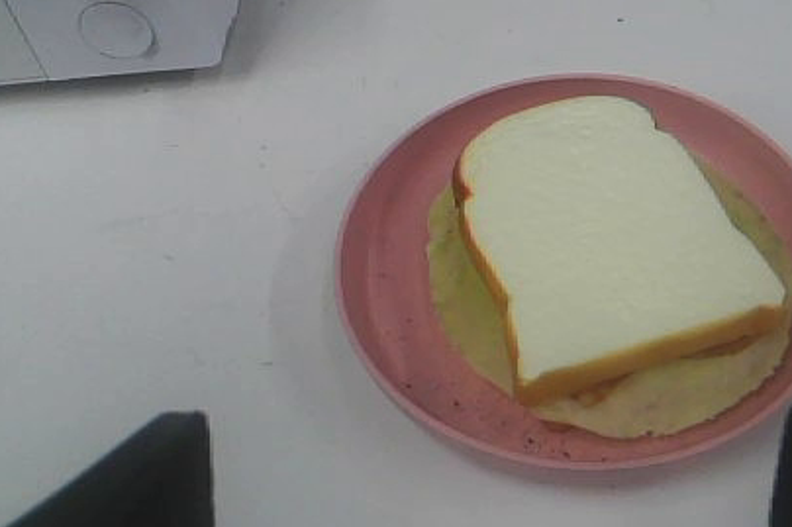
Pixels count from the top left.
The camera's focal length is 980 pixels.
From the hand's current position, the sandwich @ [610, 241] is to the right.
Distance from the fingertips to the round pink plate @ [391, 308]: 30.5 centimeters.
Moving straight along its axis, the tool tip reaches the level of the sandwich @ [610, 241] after 25.3 centimeters.
